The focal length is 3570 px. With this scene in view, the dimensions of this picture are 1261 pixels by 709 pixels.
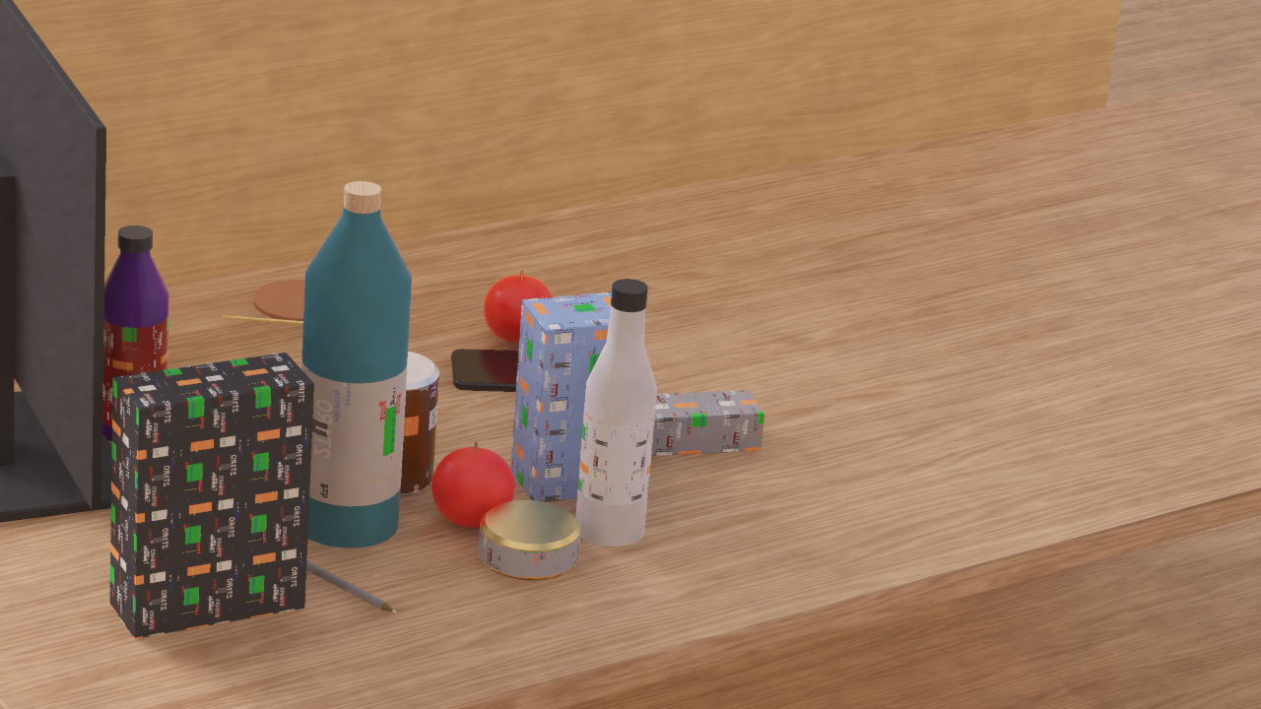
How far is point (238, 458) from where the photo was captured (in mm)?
2819

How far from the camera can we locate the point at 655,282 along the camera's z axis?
3.545 meters

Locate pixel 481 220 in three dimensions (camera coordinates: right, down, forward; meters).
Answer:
(-0.161, -0.146, 3.862)

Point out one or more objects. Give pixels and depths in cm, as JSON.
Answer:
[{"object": "pen", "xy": [348, 587], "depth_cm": 293.6}]

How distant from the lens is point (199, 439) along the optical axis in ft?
9.168

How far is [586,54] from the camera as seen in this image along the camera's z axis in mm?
3851

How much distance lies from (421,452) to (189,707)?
1.337ft

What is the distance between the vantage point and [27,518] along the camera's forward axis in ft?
9.872

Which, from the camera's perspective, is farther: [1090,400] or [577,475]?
[1090,400]

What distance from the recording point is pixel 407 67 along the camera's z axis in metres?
3.725

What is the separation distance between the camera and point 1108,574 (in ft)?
14.984

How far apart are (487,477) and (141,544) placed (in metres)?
0.341

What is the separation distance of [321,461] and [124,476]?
218 mm

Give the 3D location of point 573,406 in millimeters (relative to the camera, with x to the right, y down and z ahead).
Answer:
(-49, 45, 3075)

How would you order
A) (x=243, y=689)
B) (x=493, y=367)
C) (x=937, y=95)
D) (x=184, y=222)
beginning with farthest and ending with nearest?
(x=937, y=95), (x=184, y=222), (x=493, y=367), (x=243, y=689)

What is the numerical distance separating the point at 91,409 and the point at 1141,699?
184.2cm

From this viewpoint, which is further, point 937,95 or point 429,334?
point 937,95

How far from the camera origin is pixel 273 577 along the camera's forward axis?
9.458ft
